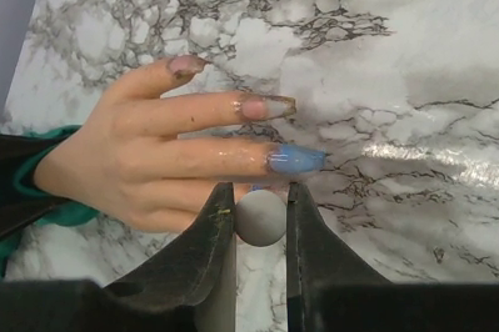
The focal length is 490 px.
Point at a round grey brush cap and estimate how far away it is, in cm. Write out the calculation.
Pixel: (260, 219)
Endpoints: (260, 190), (260, 246)
Apparent size = 246 - 190 = 56 px
True size ≈ 1.6 cm
Distance = focal length · true size / apparent size = 490 · 1.6 / 56 = 14.0 cm
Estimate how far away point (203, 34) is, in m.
0.38
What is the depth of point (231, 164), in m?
0.20
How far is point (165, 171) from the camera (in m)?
0.23
